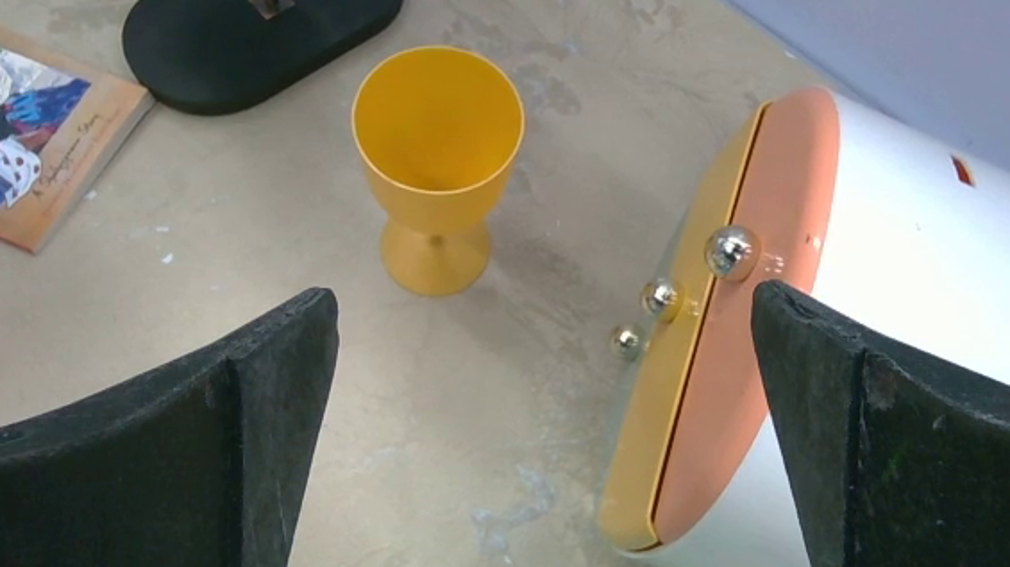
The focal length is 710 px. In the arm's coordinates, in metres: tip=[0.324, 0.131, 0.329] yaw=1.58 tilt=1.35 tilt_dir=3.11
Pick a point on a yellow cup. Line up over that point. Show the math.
Yellow cup: pixel (437, 111)
Spot straight below the gripper: (461, 467)
Gap right in the picture ≈ -0.027 m
Gap up in the picture ≈ 0.171 m
Picture right, in the arm's axes = (cos(yaw), sin(yaw)) = (cos(1.58), sin(1.58)) = (-0.009, 1.000)
Picture up, in the arm's axes = (-sin(yaw), cos(yaw)) = (-1.000, -0.009)
Move = gap right * picture right + gap up * picture up = -0.027 * (-0.009, 1.000) + 0.171 * (-1.000, -0.009) = (-0.171, -0.029) m
New position = tip + move = (0.324, 0.131) + (-0.171, -0.029) = (0.153, 0.102) m
Length of the move = sqrt((-0.171)^2 + (-0.029)^2) = 0.173 m
Lined up before the move (within 0.02 m)? 0.173 >= 0.02, so no
